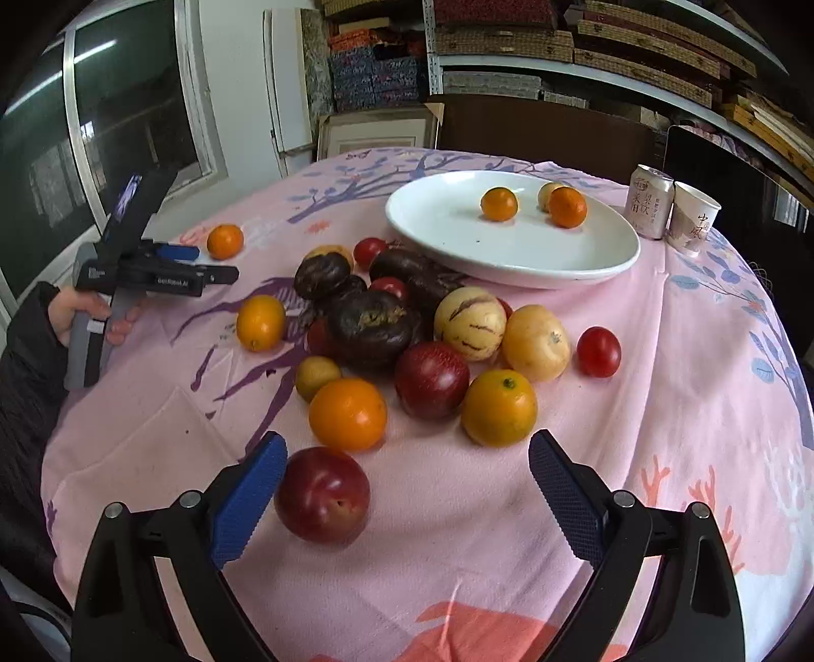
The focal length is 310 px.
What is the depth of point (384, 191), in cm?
40.8
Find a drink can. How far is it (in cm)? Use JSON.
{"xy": [651, 191], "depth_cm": 26.3}
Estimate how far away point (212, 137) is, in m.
0.93
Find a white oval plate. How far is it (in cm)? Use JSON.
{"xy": [436, 210], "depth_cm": 32.8}
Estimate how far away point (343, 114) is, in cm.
116.8
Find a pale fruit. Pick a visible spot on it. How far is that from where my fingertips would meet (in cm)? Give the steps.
Where the fingertips would meet: at (411, 433), depth: about 12.9 cm
Pale fruit: at (470, 320), depth: about 15.4 cm
Ahead = object depth - fingertip depth = 15.4 - 12.9 = 2.5 cm
Right of the fingertips: about 3.0 cm
Down from the fingertips: about -5.0 cm
Straight-line distance = sqrt(ahead^2 + right^2 + down^2) = sqrt(2.5^2 + 3.0^2 + (-5.0)^2) = 6.3 cm
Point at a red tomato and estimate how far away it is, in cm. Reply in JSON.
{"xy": [598, 348], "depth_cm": 16.0}
